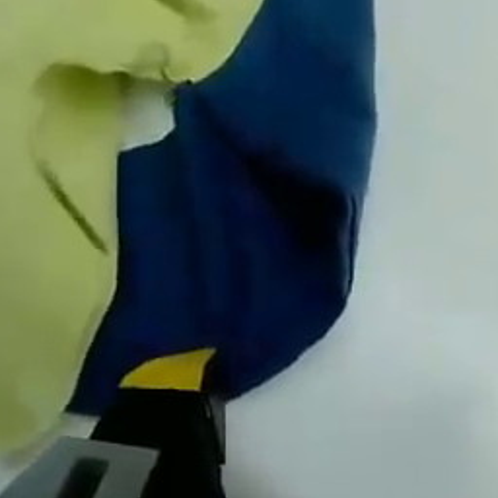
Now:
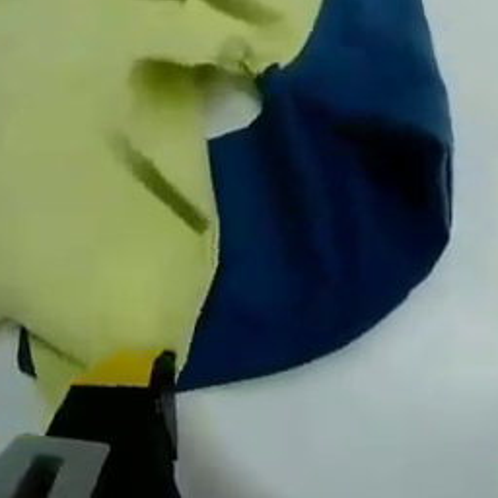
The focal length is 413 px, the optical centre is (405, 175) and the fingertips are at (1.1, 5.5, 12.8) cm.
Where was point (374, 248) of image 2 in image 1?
[268, 296]
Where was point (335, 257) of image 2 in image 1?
[228, 302]
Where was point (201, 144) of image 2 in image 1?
[112, 157]
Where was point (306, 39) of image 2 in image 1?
[234, 48]
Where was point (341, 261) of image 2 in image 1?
[233, 307]
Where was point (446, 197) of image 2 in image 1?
[347, 253]
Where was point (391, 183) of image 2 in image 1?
[288, 229]
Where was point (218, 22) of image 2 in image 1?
[154, 15]
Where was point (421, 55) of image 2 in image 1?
[356, 76]
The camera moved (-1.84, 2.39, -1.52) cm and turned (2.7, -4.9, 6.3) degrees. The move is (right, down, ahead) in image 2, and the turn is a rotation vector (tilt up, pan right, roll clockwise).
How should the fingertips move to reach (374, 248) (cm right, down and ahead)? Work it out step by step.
Same point in image 1: (268, 296)
Lens distortion: too large to triangulate
Depth by eye ≈ 13.9 cm
Right of the camera = (x - centre x) · depth / focal length = (374 - 405) · 13.9 / 413 = -1.0 cm
Down from the camera = (y - centre y) · depth / focal length = (248 - 175) · 13.9 / 413 = 2.5 cm
From the fingertips = (right, down, depth) - fingertips = (-1.0, 2.5, 13.9) - (1.1, 5.5, 12.8) = (-2.1, -3.0, 1.1) cm
Between the fingers? no
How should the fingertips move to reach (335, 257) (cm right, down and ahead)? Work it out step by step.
Same point in image 1: (228, 302)
Lens distortion: too large to triangulate
Depth by eye ≈ 13.5 cm
Right of the camera = (x - centre x) · depth / focal length = (335 - 405) · 13.5 / 413 = -2.3 cm
Down from the camera = (y - centre y) · depth / focal length = (257 - 175) · 13.5 / 413 = 2.7 cm
From the fingertips = (right, down, depth) - fingertips = (-2.3, 2.7, 13.5) - (1.1, 5.5, 12.8) = (-3.4, -2.8, 0.7) cm
Between the fingers? no
